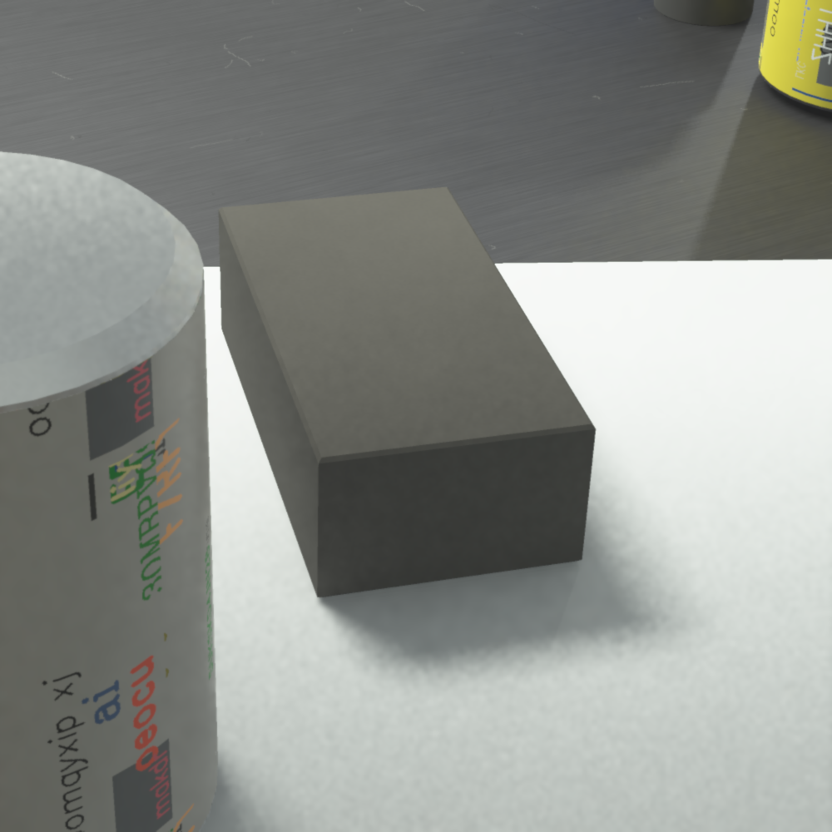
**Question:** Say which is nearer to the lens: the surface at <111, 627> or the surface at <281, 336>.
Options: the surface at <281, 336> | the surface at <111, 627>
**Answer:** the surface at <111, 627>

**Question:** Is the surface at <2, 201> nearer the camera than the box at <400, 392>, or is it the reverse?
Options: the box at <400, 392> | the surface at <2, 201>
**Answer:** the surface at <2, 201>

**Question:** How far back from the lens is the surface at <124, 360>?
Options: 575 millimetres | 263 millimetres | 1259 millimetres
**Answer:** 263 millimetres

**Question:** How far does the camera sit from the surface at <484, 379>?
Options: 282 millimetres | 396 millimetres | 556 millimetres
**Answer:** 396 millimetres

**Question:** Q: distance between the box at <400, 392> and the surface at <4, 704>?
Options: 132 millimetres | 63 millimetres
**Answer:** 132 millimetres

